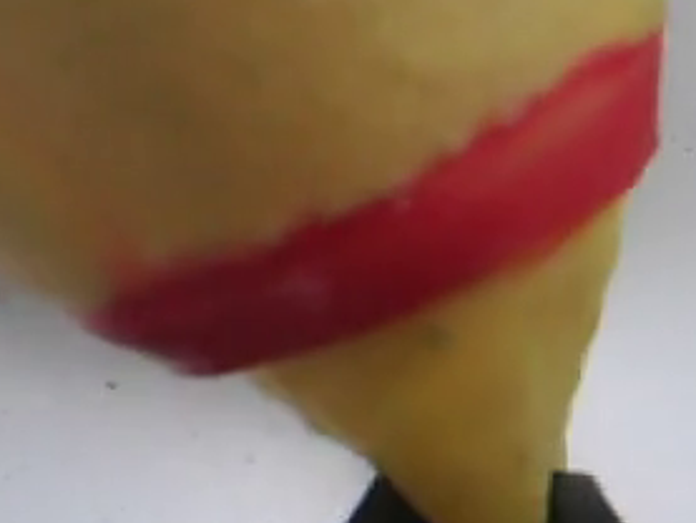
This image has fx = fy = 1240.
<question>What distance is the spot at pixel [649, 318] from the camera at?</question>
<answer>around 6.2 inches</answer>
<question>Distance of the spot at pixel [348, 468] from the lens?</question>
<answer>around 6.3 inches</answer>
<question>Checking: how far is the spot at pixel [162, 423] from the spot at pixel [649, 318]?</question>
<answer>around 2.5 inches</answer>
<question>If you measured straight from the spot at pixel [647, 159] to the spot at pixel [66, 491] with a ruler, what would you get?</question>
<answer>around 3.2 inches</answer>
